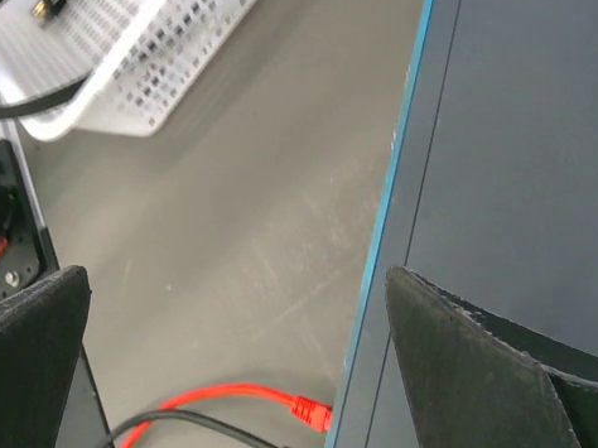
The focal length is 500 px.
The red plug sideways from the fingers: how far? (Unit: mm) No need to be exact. Right: 35mm
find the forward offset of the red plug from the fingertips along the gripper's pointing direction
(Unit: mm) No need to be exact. 9mm
